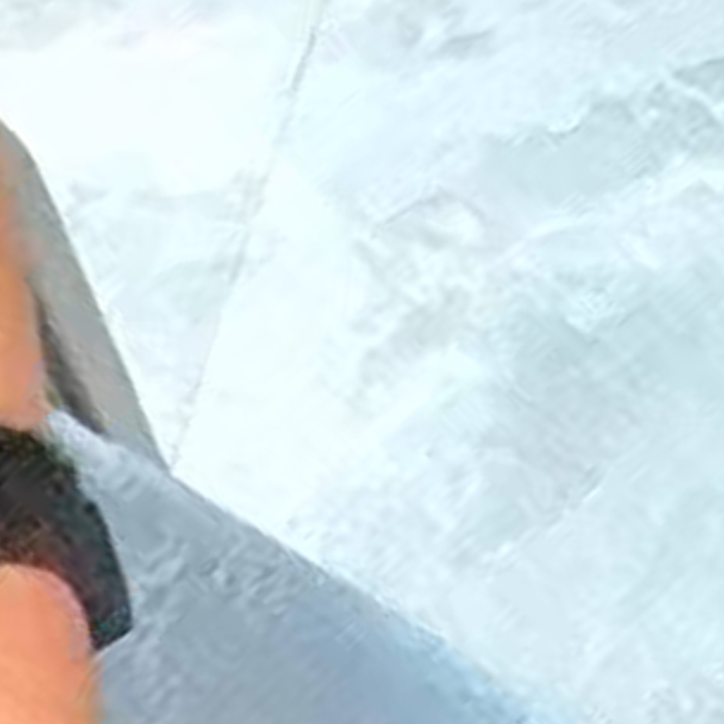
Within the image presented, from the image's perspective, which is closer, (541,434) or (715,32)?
(541,434)

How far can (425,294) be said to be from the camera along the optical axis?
0.998 metres

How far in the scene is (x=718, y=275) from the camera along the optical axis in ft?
3.250

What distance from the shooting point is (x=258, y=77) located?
3.511 feet

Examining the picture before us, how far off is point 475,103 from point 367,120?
6.3 centimetres

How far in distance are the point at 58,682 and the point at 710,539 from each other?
2.360ft

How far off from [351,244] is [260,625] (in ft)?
2.196

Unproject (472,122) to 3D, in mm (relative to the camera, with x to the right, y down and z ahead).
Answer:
(64, -137, 1063)

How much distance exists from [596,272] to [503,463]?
0.129 metres

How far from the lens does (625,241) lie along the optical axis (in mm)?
1010

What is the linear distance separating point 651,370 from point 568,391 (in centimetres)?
4.7

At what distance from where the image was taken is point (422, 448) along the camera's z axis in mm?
956

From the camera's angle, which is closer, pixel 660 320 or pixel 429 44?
pixel 660 320

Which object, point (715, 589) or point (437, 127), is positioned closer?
point (715, 589)

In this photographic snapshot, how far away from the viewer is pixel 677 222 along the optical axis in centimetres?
101.4

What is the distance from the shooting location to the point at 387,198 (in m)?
1.032

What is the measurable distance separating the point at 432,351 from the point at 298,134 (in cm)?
16.1

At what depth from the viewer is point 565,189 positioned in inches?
40.14

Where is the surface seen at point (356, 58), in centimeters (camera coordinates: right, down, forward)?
(-0.3, -17.7, 109.2)

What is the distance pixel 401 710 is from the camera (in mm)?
352

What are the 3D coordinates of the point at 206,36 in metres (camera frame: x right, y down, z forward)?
(-0.089, -0.188, 1.093)
